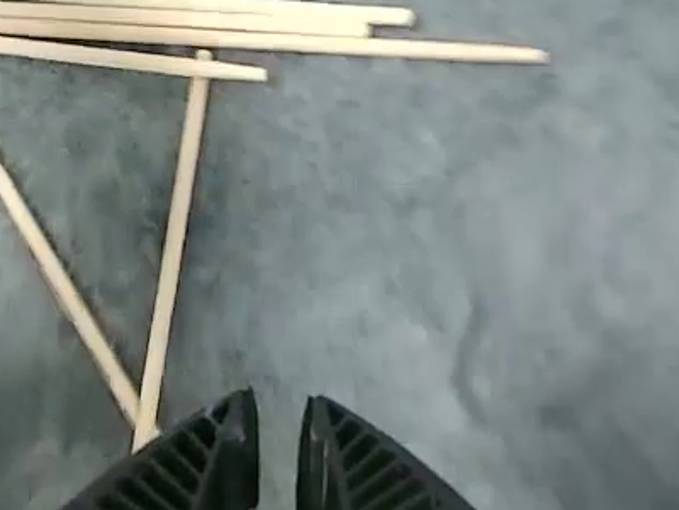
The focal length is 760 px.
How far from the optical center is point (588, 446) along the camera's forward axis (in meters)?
0.247

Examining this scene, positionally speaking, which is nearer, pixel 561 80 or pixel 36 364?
pixel 36 364

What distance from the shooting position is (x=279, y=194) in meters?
0.261

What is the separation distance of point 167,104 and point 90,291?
0.229 feet

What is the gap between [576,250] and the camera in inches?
10.26

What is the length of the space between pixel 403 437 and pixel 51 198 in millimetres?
143

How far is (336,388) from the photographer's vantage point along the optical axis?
0.249 metres

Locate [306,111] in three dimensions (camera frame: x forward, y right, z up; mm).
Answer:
(267, -11, 49)

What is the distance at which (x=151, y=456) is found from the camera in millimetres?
105

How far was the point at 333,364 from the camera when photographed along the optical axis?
25.0cm

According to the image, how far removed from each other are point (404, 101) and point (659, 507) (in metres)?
0.157

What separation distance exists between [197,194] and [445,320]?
9.4cm

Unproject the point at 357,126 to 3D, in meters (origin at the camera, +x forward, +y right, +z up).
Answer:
(0.266, 0.006, 0.044)

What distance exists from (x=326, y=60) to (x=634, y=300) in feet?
0.434

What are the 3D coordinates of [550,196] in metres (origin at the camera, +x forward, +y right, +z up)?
(0.264, 0.072, 0.020)

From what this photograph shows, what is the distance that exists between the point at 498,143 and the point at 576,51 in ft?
0.142

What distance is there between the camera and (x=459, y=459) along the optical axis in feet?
0.803

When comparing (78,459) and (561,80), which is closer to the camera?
(78,459)

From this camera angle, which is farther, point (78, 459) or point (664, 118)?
point (664, 118)

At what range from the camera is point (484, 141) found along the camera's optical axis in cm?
26.7

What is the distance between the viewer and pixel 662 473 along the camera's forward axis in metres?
0.246
